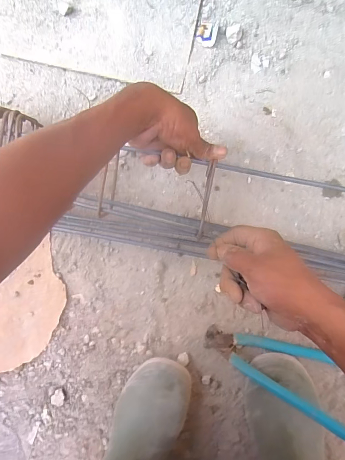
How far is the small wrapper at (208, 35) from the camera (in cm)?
46.8
